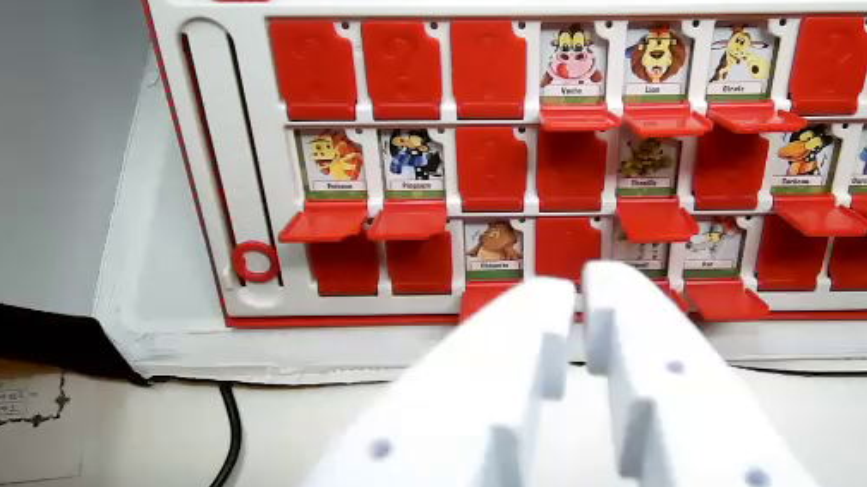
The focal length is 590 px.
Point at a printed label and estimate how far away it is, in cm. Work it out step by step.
Pixel: (330, 156)
Edges: (331, 131), (331, 198)
Size in the image = 198 - 131 = 67 px
Real size ≈ 2.9 cm
Distance from the camera = focal length * real size / size in the image = 590 * 2.9 / 67 = 25.5 cm
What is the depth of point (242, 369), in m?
0.27
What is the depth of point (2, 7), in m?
0.22
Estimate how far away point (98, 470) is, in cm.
26.3
